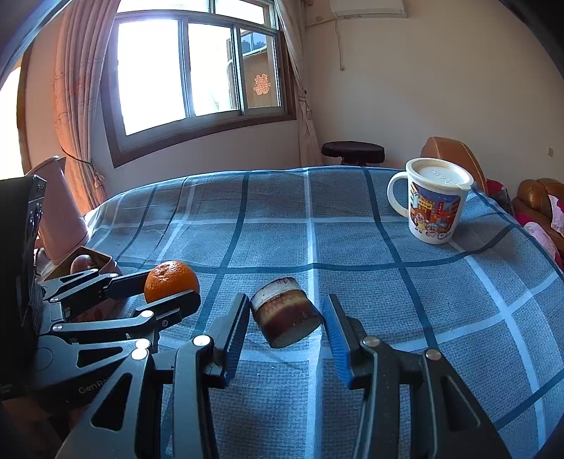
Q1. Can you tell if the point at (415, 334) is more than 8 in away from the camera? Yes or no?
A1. no

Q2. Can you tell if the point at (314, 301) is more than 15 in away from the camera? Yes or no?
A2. no

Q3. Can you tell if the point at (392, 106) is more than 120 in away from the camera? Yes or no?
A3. no

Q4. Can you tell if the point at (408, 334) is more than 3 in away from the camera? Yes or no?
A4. yes

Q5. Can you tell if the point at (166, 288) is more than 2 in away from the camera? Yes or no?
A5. yes

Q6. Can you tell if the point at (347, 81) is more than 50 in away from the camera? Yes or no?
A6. yes

